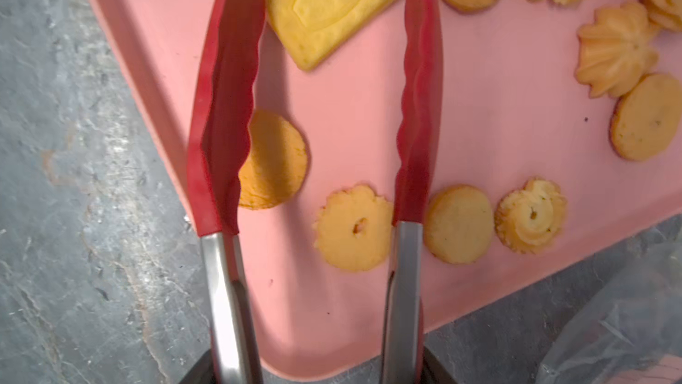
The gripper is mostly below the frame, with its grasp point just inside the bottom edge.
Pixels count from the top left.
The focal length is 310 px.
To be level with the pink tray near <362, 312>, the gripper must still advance 6.1 cm.
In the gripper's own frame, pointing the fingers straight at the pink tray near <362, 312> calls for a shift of 2.3 cm to the right and 3.9 cm down.
